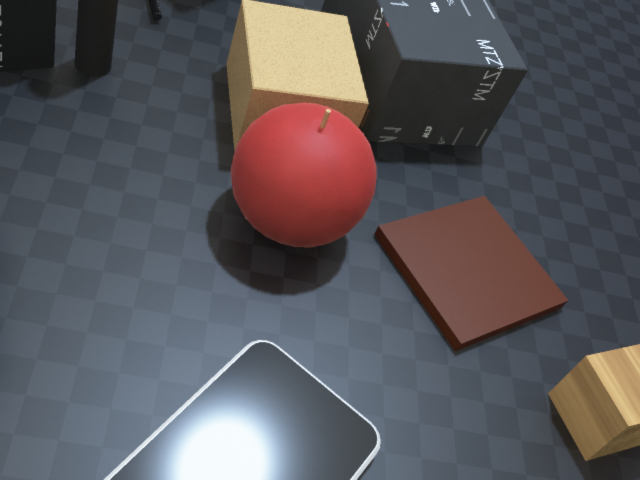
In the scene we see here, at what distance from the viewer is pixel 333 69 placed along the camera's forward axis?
17.28 inches

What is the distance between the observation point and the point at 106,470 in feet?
1.033

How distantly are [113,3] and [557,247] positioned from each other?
285 mm

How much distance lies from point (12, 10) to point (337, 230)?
0.202 metres

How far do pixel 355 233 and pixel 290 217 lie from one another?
6.9 centimetres

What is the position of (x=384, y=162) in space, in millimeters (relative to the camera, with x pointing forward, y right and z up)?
(477, 39, 46)

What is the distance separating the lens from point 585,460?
0.381 metres

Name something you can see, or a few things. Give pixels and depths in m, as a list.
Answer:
- box (431, 68): 0.448 m

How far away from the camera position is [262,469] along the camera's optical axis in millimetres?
324

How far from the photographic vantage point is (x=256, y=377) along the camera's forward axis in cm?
35.1

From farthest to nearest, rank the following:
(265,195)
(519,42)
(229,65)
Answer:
(519,42)
(229,65)
(265,195)

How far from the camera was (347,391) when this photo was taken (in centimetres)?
36.9

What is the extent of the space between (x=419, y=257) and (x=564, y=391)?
9.9 centimetres

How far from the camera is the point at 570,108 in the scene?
0.570 metres

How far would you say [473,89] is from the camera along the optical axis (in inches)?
18.45

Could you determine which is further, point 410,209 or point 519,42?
point 519,42

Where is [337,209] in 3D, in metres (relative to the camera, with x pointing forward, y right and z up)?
(0.375, 0.008, 0.014)

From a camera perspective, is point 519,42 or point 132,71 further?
point 519,42
